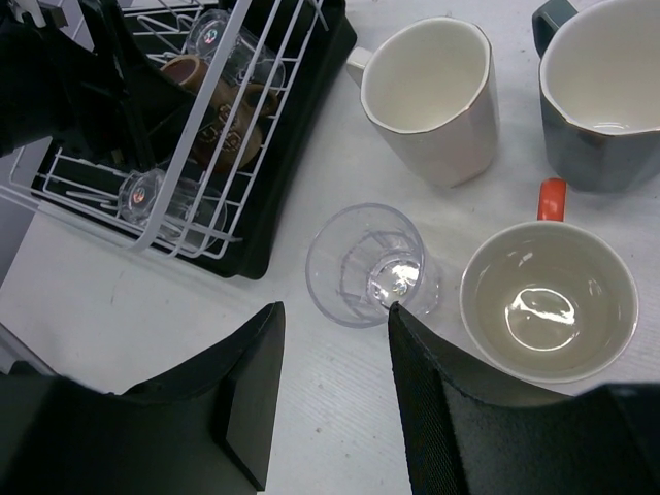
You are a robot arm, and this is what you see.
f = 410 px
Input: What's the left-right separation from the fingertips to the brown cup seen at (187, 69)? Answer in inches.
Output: 4.6 to the left
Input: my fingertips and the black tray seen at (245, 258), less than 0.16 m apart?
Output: nope
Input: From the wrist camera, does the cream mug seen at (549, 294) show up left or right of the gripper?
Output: right
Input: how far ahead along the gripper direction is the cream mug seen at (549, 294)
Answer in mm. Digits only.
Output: 80
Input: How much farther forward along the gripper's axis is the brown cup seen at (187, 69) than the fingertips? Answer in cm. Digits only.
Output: 23.1
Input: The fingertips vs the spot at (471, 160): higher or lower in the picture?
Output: lower
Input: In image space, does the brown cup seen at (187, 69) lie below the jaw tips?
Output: nope
